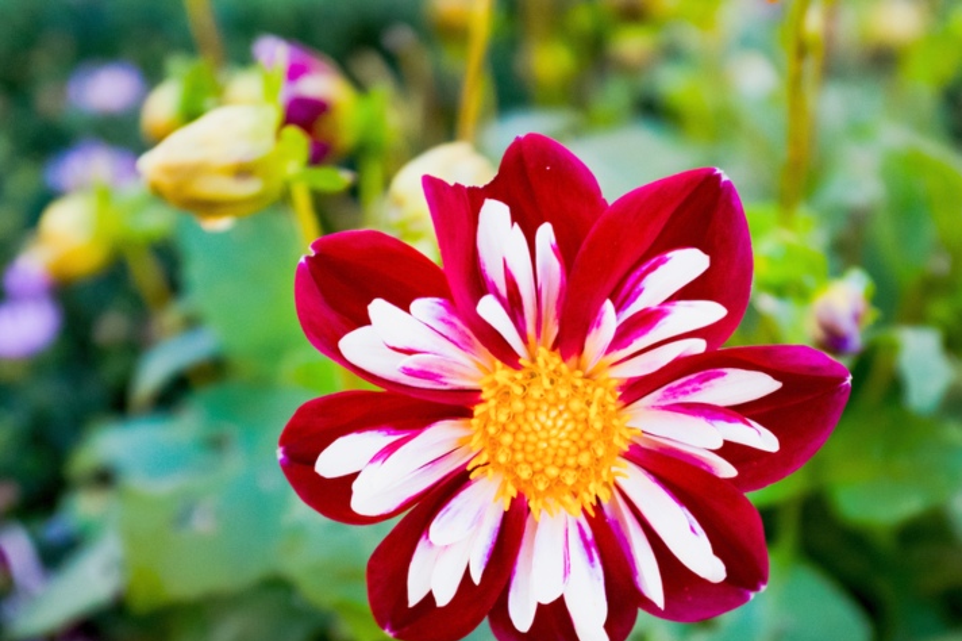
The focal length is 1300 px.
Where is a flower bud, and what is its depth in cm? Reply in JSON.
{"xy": [219, 164], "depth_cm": 20.2}
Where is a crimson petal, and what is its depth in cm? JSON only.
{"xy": [530, 204], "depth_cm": 18.1}
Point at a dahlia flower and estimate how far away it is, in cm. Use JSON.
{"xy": [554, 407], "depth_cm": 19.2}
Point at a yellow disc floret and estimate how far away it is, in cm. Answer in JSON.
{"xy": [550, 434], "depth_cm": 19.2}
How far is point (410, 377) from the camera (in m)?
0.179
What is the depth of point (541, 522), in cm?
18.7
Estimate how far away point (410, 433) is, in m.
0.184
